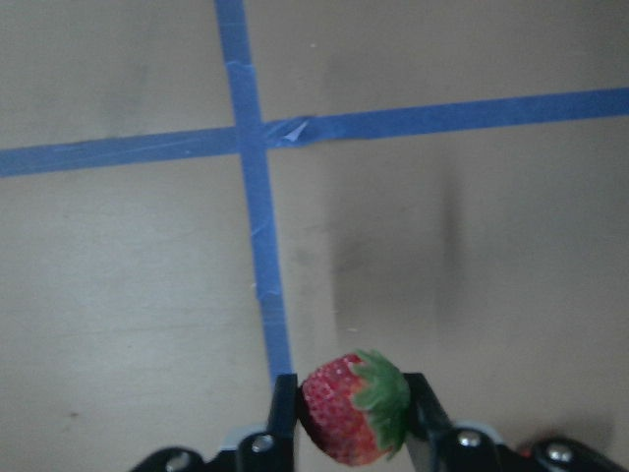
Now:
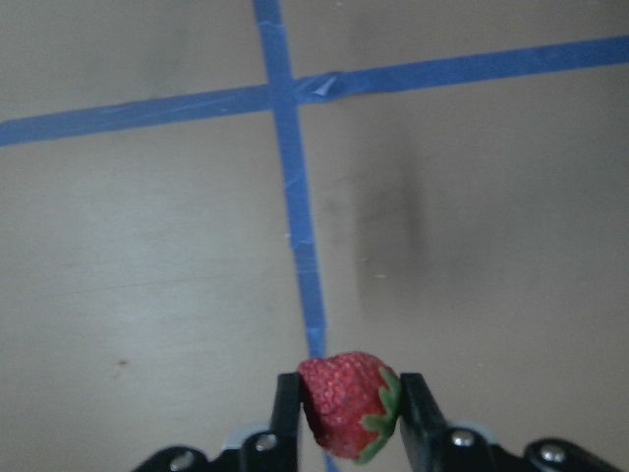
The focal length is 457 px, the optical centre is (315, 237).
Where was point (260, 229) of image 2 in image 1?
[225, 278]
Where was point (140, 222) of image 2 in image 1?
[94, 267]
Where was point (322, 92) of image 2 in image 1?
[294, 137]
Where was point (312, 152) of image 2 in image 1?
[281, 199]
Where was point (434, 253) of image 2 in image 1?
[410, 307]
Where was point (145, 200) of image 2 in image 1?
[100, 244]
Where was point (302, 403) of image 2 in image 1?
moved
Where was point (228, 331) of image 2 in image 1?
[188, 384]
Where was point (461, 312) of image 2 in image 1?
[436, 369]
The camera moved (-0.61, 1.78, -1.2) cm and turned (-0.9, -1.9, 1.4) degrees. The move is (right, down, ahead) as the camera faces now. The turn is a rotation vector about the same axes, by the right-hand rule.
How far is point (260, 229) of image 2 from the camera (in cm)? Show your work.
Match in image 1: (225, 278)
Lens distortion: small
Corrected for the turn = (225, 278) rotated by (0.9, 1.9, -1.4) degrees = (242, 273)
Disparity in y = 273 - 229 = 44 px
Pixels from centre = 273 - 237 = 36 px
Depth = (focal length × move down - pixels from centre × move ahead) / disparity = (457 × 1.78 - 36 × (-1.2)) / 44 = (813.46 - (-43.2)) / 44 = 856.66 / 44 = 19.5 cm
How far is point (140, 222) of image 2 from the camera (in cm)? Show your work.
Match in image 1: (94, 267)
Lens distortion: small
Corrected for the turn = (94, 267) rotated by (0.9, 1.9, -1.4) degrees = (113, 265)
Disparity in y = 265 - 222 = 43 px
Pixels from centre = 265 - 237 = 28 px
Depth = (focal length × move down - pixels from centre × move ahead) / disparity = (457 × 1.78 - 28 × (-1.2)) / 43 = (813.46 - (-33.6)) / 43 = 847.06 / 43 = 19.7 cm
